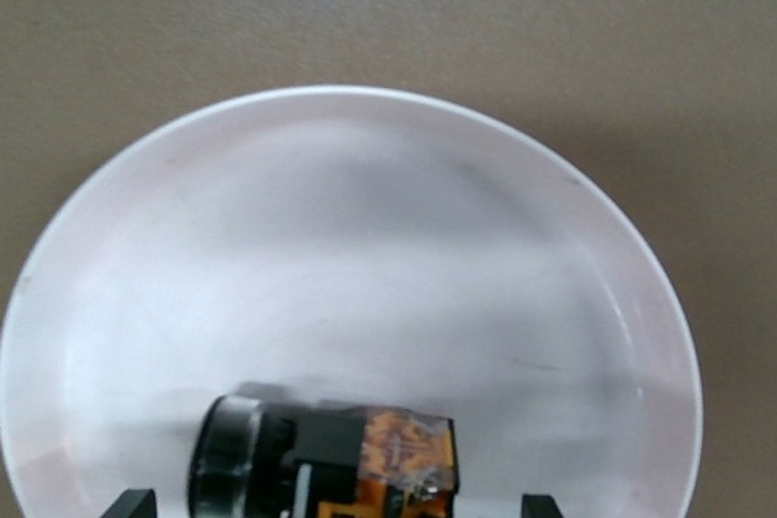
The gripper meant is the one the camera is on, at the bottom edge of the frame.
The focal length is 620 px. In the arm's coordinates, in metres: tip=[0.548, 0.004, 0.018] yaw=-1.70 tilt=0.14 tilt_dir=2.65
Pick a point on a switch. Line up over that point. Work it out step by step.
Switch: at (351, 488)
Going straight down, the gripper lands at: (344, 509)
Offset right in the image ~ 0.003 m
Offset up in the image ~ 0.013 m
Image right, in the arm's axes = (cos(yaw), sin(yaw)) = (cos(-1.70), sin(-1.70)) = (-0.129, -0.992)
Image up, in the arm's axes = (-sin(yaw), cos(yaw)) = (0.992, -0.129)
Move = offset right * image right + offset up * image up = 0.003 * (-0.129, -0.992) + 0.013 * (0.992, -0.129) = (0.013, -0.005) m
Goal = tip + move = (0.548, 0.004) + (0.013, -0.005) = (0.561, -0.001) m
Distance to move = sqrt(0.013**2 + (-0.005)**2) = 0.014 m
Already lined up (within 0.02 m)? 0.014 < 0.02, so yes
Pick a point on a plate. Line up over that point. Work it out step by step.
Plate: at (351, 233)
Going straight down, the gripper lands at: (344, 509)
Offset right in the image ~ 0.002 m
Offset up in the image ~ 0.071 m
Image right, in the arm's axes = (cos(yaw), sin(yaw)) = (cos(-1.70), sin(-1.70)) = (-0.129, -0.992)
Image up, in the arm's axes = (-sin(yaw), cos(yaw)) = (0.992, -0.129)
Move = offset right * image right + offset up * image up = 0.002 * (-0.129, -0.992) + 0.071 * (0.992, -0.129) = (0.070, -0.011) m
Goal = tip + move = (0.548, 0.004) + (0.070, -0.011) = (0.618, -0.007) m
Distance to move = sqrt(0.070**2 + (-0.011)**2) = 0.071 m
Already lined up (within 0.02 m)? 0.071 >= 0.02, so no
